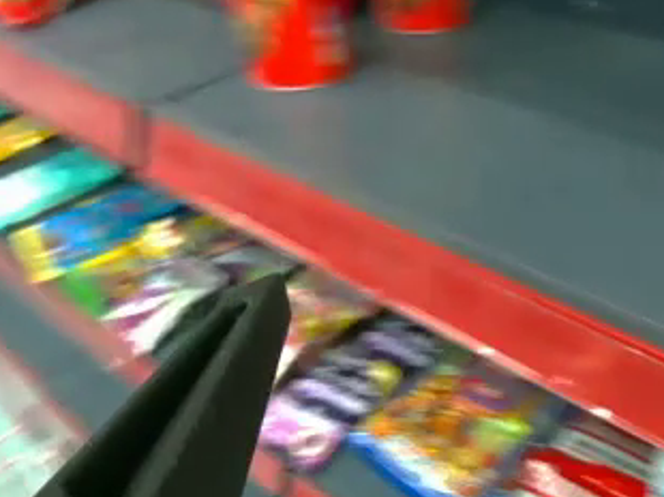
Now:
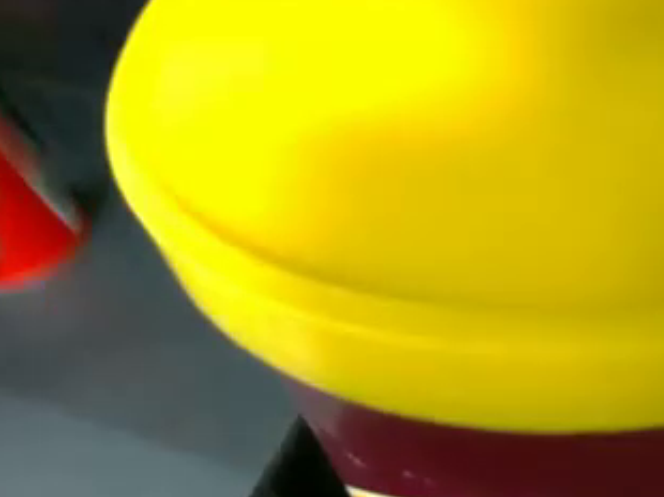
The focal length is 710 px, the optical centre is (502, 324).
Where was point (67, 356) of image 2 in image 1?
[448, 65]
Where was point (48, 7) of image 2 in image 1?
out of view
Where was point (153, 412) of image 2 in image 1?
[503, 90]
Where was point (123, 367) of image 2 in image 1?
[484, 73]
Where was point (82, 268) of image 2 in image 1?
[456, 35]
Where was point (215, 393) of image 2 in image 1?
[543, 90]
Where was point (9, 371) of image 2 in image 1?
[412, 65]
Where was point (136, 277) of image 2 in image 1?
[491, 42]
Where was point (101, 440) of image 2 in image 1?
[471, 95]
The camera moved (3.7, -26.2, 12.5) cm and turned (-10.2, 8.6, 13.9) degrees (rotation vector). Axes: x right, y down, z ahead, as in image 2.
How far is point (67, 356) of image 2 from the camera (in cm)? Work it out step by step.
Match in image 1: (448, 65)
Lens distortion: small
Corrected for the turn = (448, 65) rotated by (10.2, -8.6, -13.9) degrees = (245, -62)
Shift in y = -62 - 356 = -418 px
Pixels from centre = -62 - 324 = -386 px
Depth = (focal length × move down - pixels from centre × move ahead) / shift = (710 × (-26.2) - (-386) × 12.5) / (-418) = (-18602 - (-4825)) / (-418) = -13777 / (-418) = 33.0 cm
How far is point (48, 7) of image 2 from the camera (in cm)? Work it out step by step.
Match in image 1: out of view, so can't triangulate
Depth ≈ 32.7 cm
